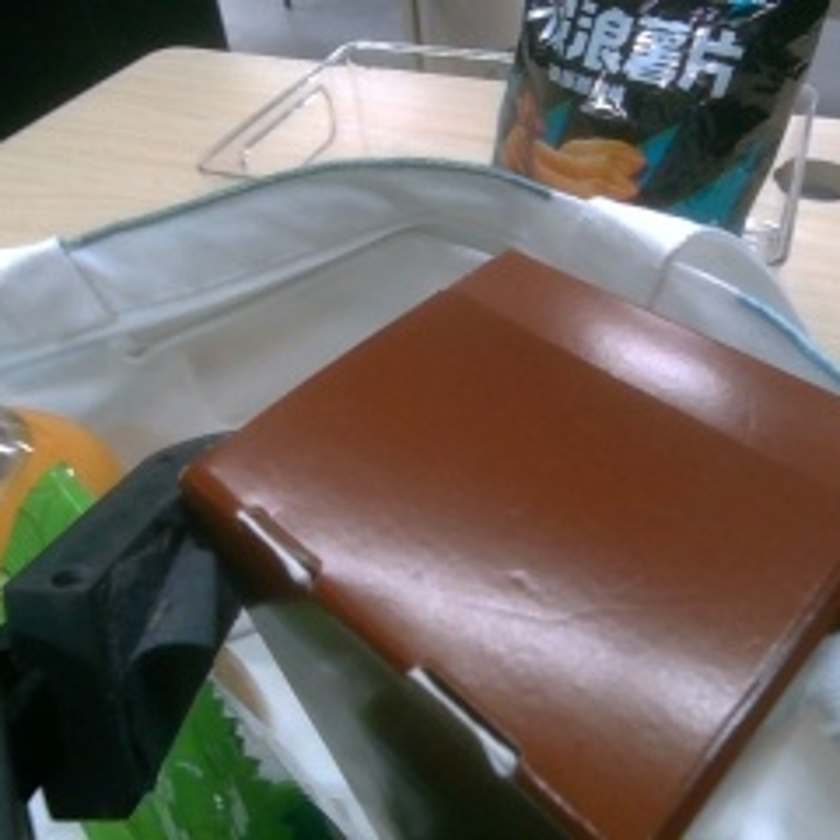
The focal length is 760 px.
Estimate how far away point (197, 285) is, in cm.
21.9
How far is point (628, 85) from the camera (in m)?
0.297
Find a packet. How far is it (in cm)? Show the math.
Position in the image: (652, 85)
Edges: (517, 56), (786, 118)
Size in pixels = sqrt((786 - 517)^2 + (118 - 56)^2) = 276 px
Physical size: about 11.4 cm
Distance from the camera = focal length * physical size / size in pixels = 760 * 11.4 / 276 = 31.4 cm
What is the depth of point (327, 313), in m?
0.241
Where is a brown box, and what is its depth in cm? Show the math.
Position in the image: (586, 512)
Edges: (362, 344), (793, 668)
Size in pixels = sqrt((793 - 362)^2 + (668 - 344)^2) = 539 px
Physical size: about 5.4 cm
Distance from the camera = focal length * physical size / size in pixels = 760 * 5.4 / 539 = 7.6 cm
